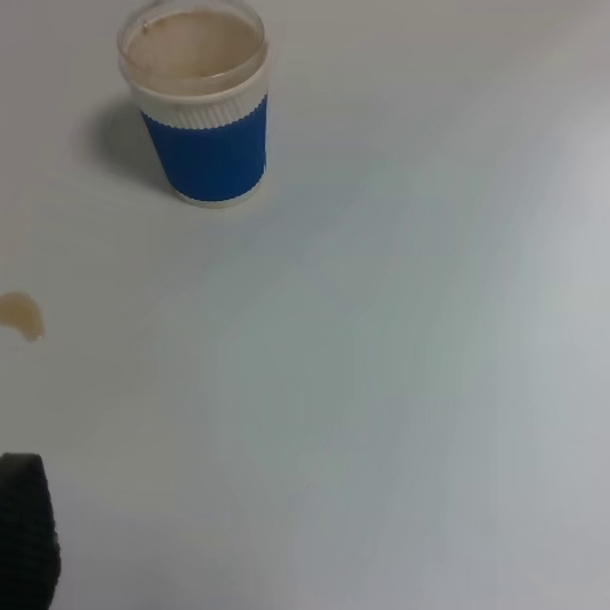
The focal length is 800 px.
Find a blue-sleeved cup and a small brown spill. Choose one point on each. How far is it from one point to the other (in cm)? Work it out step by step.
Blue-sleeved cup: at (192, 53), depth ≈ 43.7 cm
Small brown spill: at (12, 309), depth ≈ 41.1 cm
Offset across the image ≈ 16.3 cm
Depth offset = 43.7 - 41.1 = 2.6 cm
Distance = sqrt(offset across the image^2 + depth offset^2) = sqrt(16.3^2 + 2.6^2) = 16.5 cm
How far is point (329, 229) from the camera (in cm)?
45.3
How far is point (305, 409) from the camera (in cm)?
38.0
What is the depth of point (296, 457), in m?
0.36
